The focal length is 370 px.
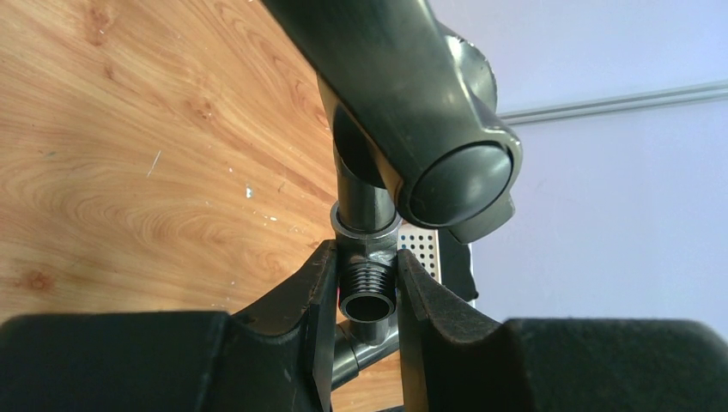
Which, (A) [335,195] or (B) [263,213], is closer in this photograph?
(B) [263,213]

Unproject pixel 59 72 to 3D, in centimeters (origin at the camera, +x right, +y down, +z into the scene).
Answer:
(-19.2, -8.5, 22.6)

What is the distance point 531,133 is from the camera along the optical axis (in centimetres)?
97.6

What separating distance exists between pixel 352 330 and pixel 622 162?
0.92 m

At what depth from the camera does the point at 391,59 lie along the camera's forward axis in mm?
74

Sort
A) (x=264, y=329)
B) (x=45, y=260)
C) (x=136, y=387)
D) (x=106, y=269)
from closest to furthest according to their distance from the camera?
(x=136, y=387), (x=264, y=329), (x=45, y=260), (x=106, y=269)

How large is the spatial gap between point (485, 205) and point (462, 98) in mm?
30

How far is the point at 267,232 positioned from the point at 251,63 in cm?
16.8

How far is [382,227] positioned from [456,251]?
58.6 centimetres

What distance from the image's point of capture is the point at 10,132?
0.20 metres

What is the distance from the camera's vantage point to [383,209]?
0.400 ft

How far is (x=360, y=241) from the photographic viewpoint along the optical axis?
0.13 m

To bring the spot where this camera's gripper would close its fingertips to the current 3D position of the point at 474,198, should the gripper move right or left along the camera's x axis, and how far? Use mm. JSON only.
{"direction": "right", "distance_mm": 27}

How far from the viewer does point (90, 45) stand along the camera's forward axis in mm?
240

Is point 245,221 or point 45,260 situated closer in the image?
point 45,260

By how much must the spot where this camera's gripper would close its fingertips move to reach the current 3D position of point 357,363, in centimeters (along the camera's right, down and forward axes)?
(-0.5, 5.4, 2.5)

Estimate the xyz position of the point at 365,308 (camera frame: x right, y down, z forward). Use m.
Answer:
(-0.002, 0.036, 0.134)

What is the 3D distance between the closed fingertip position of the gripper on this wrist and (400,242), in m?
0.46

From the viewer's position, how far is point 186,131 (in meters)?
0.30

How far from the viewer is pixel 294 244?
41.1cm

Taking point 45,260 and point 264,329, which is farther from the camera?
point 45,260

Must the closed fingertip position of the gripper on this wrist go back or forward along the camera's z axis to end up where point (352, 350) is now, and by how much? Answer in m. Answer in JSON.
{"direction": "forward", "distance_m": 0.024}

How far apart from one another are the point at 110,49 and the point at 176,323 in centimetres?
29.5

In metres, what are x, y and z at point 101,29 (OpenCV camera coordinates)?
(-0.182, -0.122, 0.247)

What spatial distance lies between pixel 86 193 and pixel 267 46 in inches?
9.07

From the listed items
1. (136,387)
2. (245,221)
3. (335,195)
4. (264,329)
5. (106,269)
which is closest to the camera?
(136,387)

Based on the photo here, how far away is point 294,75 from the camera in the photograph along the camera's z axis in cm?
42.1
